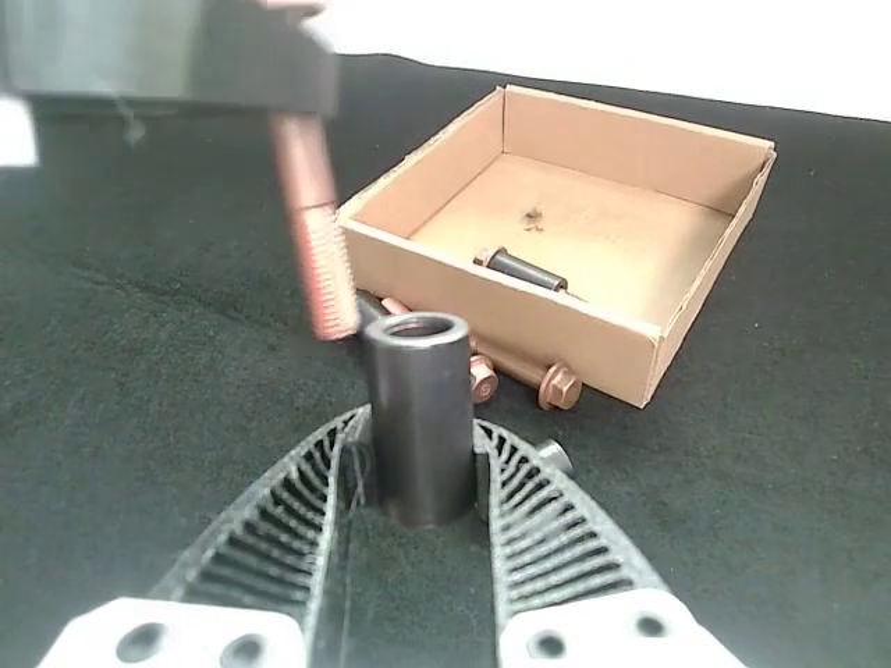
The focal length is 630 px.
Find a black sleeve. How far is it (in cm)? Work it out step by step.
Pixel: (419, 404)
Edges: (412, 312), (432, 524)
Apparent size = √((432 - 412)² + (524 - 312)²) = 213 px
Real size ≈ 3.9 cm
Depth = focal length · real size / apparent size = 630 · 3.9 / 213 = 11.5 cm
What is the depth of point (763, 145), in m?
0.325
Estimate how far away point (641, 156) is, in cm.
35.8
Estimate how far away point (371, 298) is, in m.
0.306
